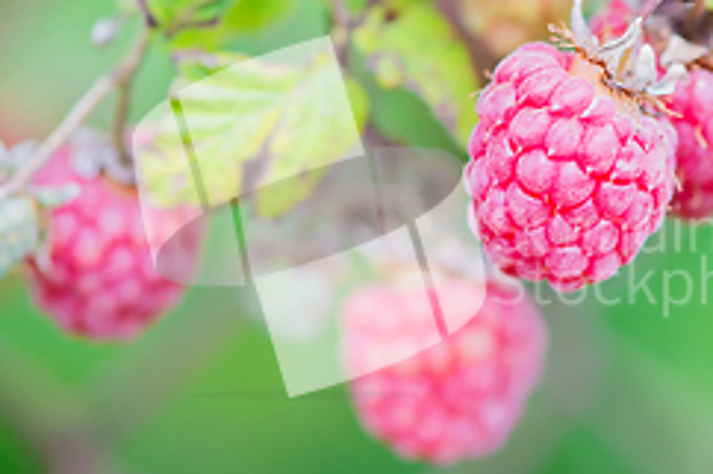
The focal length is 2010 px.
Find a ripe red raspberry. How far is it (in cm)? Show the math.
Location: (564, 169)
Edges: (534, 45), (593, 284)
Span in the image = √((593 − 534)² + (284 − 45)²) = 246 px
Actual span ≈ 2.0 cm
Depth = focal length × actual span / span in the image = 2010 × 2.0 / 246 = 16.3 cm
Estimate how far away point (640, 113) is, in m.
0.170
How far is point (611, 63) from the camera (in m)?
0.168
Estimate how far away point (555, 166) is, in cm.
16.6
